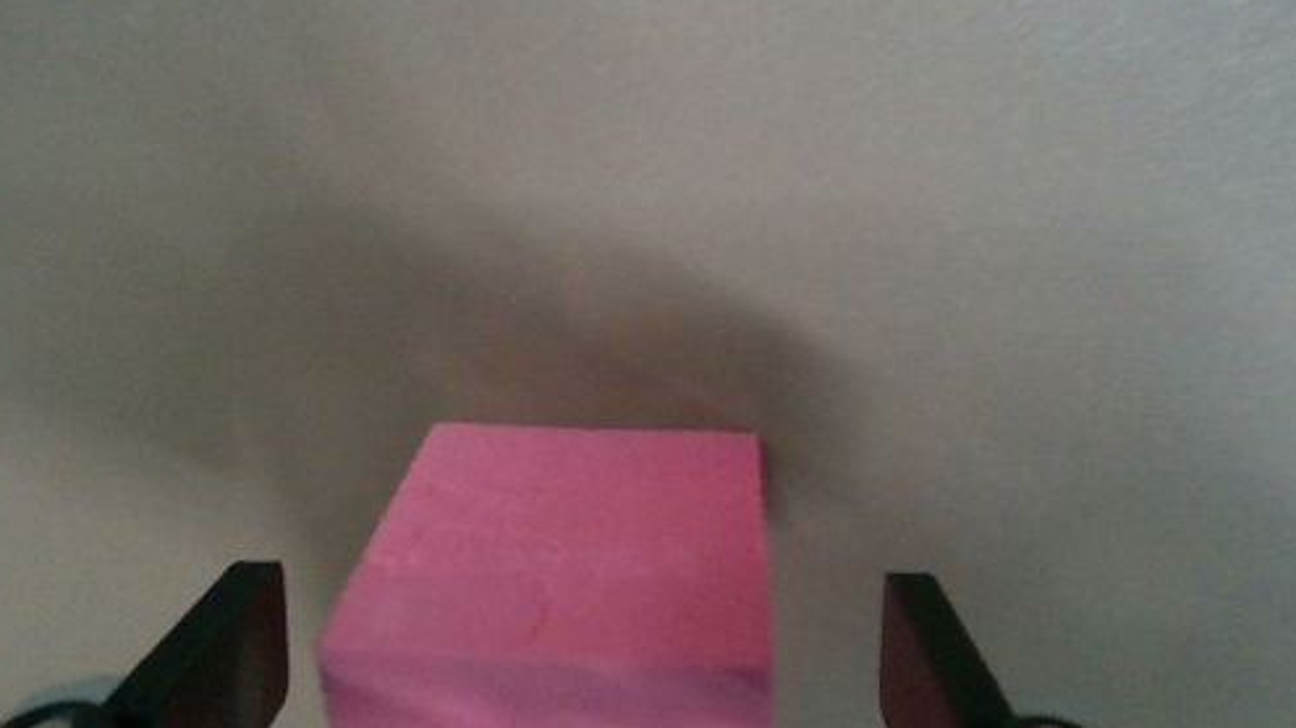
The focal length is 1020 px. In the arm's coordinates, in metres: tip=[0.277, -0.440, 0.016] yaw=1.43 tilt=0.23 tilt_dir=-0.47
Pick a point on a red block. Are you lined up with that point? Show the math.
Red block: pixel (548, 663)
Where the gripper would land: (586, 622)
Error right in the image ≈ 0.002 m
Error up in the image ≈ 0.023 m (as if seen from straight overhead; perspective puts the point's pixel below the landing spot)
Image right, in the arm's axes = (cos(yaw), sin(yaw)) = (cos(1.43), sin(1.43)) = (0.140, 0.990)
Image up, in the arm's axes = (-sin(yaw), cos(yaw)) = (-0.990, 0.140)
Move = error right · image right + error up · image up = 0.002 · (0.140, 0.990) + 0.023 · (-0.990, 0.140) = (-0.022, 0.005) m
Goal = tip + move = (0.277, -0.440) + (-0.022, 0.005) = (0.255, -0.435) m
Distance to move = √((-0.022)² + 0.005²) = 0.023 m
Lined up (within 0.02 m)? 0.023 ≥ 0.02, so no
